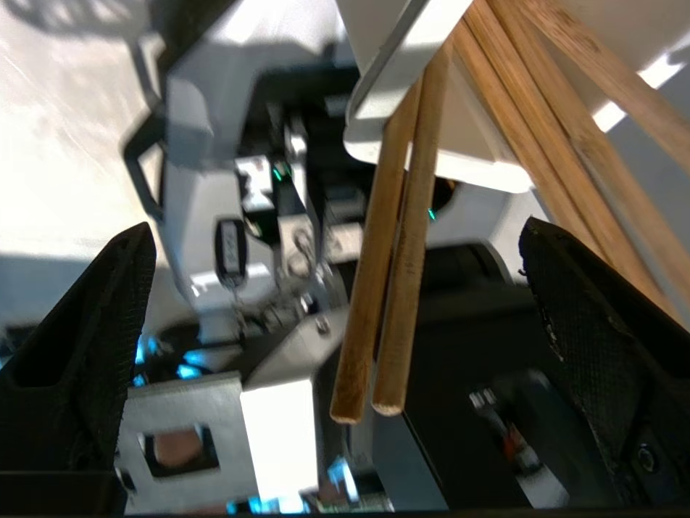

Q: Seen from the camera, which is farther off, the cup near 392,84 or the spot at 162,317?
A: spot at 162,317
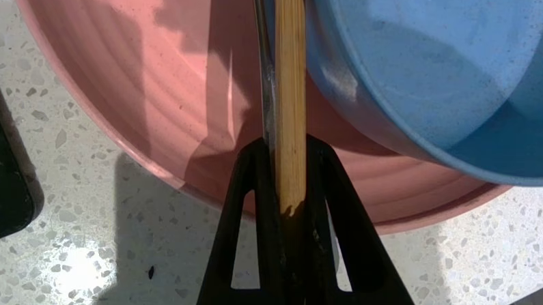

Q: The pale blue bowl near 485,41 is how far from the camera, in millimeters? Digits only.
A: 158
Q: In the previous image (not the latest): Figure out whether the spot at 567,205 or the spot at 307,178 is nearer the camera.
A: spot at 567,205
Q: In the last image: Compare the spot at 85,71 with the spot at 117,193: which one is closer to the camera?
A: spot at 85,71
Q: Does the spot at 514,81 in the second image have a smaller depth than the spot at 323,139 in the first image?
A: yes
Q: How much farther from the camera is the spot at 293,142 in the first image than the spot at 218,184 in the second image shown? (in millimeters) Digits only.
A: 423
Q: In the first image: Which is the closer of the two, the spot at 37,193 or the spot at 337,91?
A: spot at 337,91
